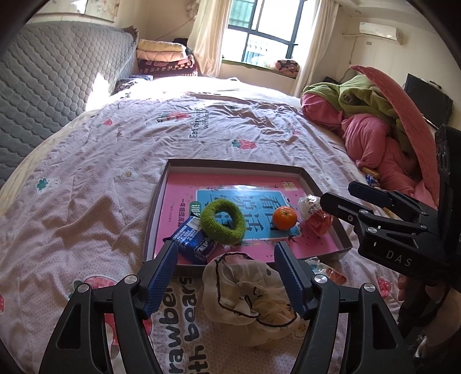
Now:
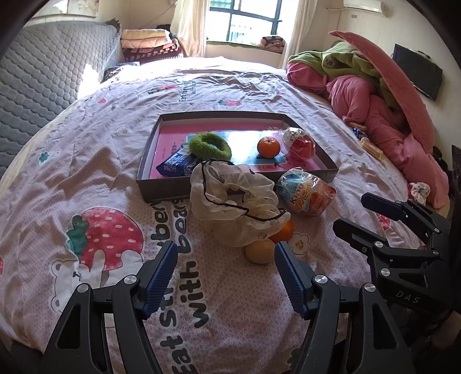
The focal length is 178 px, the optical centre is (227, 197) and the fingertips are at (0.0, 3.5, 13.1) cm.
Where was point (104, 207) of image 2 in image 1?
[108, 278]
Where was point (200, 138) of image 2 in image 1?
[213, 212]
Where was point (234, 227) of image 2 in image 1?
[244, 330]
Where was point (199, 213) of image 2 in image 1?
[211, 316]
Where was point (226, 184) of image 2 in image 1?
[240, 282]
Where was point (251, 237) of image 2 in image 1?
[260, 340]
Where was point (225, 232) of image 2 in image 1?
[235, 333]
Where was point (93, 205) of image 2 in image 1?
[95, 272]
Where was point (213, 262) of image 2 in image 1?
[220, 347]
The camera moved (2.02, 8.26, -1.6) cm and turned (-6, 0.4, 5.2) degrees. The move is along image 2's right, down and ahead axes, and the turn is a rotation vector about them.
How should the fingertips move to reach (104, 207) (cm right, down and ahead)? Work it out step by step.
In image 1: (108, 278)
Lens distortion: too large to triangulate
Estimated depth ≈ 19.3 cm
Right of the camera ≈ -16.1 cm
Down from the camera ≈ 1.4 cm
From the fingertips = (right, down, depth) - fingertips = (-16.1, 1.4, 19.3) - (0.0, 3.5, 13.1) = (-16.1, -2.1, 6.2) cm
Is that point where the fingertips would close? no
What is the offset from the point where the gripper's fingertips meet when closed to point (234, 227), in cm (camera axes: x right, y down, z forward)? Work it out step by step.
In image 1: (244, 330)
Lens distortion: too large to triangulate
Estimated depth ≈ 16.3 cm
Right of the camera = (x - centre x) × depth / focal length = (234 - 227) × 16.3 / 178 = 0.6 cm
Down from the camera = (y - centre y) × depth / focal length = (227 - 197) × 16.3 / 178 = 2.7 cm
From the fingertips = (right, down, depth) - fingertips = (0.6, 2.7, 16.3) - (0.0, 3.5, 13.1) = (0.6, -0.8, 3.2) cm
Is that point where the fingertips would close? no
